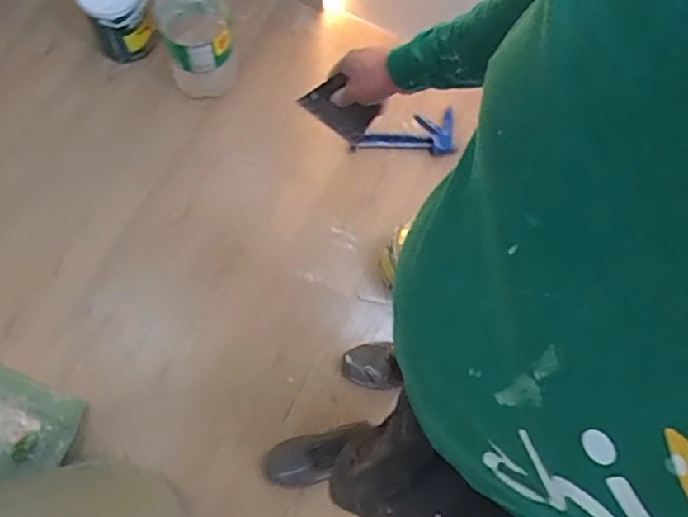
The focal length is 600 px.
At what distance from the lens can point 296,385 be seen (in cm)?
152.3

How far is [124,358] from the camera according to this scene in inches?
59.12

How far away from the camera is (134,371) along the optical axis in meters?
1.497

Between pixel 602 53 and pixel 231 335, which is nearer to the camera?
pixel 602 53

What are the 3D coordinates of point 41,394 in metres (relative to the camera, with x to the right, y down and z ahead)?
(-0.755, 0.338, 1.435)

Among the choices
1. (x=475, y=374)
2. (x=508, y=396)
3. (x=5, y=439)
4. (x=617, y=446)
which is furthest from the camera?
(x=5, y=439)

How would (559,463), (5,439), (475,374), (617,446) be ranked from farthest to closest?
(5,439), (475,374), (559,463), (617,446)

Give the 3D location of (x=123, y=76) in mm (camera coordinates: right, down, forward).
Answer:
(-658, -541, 1736)

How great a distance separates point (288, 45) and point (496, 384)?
1.685 m

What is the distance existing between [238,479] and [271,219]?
681 millimetres

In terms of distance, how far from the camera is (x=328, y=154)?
5.608ft

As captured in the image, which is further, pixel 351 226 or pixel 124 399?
pixel 351 226

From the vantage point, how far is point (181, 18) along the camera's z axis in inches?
60.69

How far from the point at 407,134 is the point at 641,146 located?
1.502m

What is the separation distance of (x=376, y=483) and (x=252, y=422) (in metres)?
0.819

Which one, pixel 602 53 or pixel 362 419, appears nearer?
pixel 602 53

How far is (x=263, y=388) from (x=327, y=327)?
0.741ft

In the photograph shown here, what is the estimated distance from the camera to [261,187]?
67.04 inches

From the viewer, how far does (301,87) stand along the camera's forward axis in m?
1.821

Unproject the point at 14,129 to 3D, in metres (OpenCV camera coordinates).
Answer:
(-0.922, -0.361, 1.601)

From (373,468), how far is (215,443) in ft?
2.695

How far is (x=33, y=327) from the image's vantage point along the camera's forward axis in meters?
1.477

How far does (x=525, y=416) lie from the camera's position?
0.279 m
